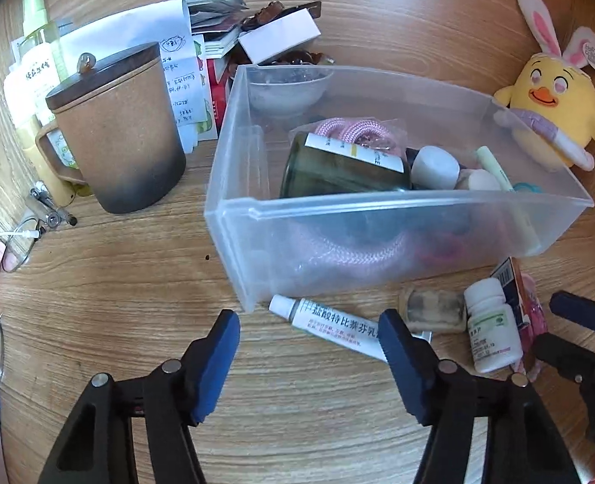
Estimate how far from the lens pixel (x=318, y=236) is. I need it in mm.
95 mm
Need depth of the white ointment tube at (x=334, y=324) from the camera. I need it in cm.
12.0 cm
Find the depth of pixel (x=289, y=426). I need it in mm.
101 mm
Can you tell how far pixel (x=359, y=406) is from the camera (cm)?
10.6 cm
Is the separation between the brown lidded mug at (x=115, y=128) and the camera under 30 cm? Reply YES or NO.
YES
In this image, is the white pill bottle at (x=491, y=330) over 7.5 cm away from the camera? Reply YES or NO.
YES
